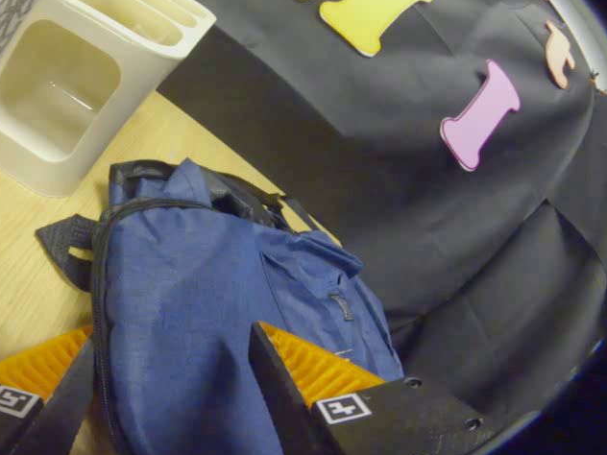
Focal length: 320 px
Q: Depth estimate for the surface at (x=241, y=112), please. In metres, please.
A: The surface at (x=241, y=112) sits 0.589 metres from the camera.
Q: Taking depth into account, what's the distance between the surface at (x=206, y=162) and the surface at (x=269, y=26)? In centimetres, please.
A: Straight-line distance, the surface at (x=206, y=162) to the surface at (x=269, y=26): 34.7 centimetres.
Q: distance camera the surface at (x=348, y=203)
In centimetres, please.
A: Relative to the camera, the surface at (x=348, y=203) sits at a depth of 75.6 centimetres.
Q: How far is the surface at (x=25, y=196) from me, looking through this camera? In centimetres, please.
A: The camera sees the surface at (x=25, y=196) at a depth of 14.7 centimetres.
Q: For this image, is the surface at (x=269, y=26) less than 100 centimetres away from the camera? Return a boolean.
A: true
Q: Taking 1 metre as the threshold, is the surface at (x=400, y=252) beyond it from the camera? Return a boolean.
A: false
